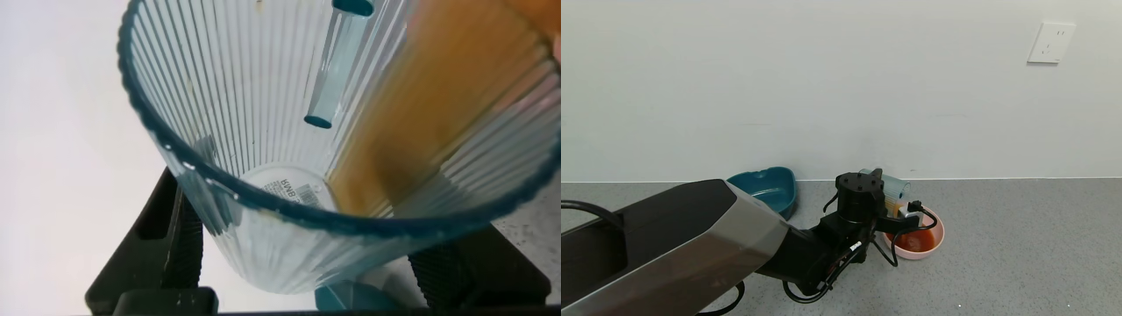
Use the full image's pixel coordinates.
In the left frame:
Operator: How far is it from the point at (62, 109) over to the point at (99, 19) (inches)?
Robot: roughly 4.5 in
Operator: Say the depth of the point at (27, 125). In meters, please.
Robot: 0.330 m or so.
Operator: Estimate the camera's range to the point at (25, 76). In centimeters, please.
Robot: 32.3 cm, roughly.
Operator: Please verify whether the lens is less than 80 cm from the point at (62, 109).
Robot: yes
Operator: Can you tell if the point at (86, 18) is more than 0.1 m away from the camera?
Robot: yes
